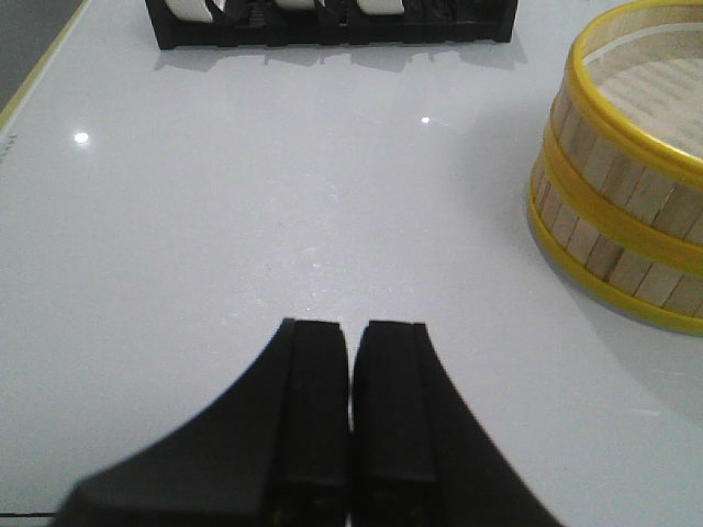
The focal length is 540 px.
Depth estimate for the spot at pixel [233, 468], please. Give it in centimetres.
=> 6.9 centimetres
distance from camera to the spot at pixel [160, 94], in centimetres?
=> 57.0 centimetres
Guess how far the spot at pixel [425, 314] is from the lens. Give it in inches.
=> 14.9 inches
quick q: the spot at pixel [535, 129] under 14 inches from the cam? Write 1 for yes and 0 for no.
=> 0
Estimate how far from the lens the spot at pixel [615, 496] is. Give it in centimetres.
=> 29.7 centimetres
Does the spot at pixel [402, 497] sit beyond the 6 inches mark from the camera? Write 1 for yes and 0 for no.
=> 0
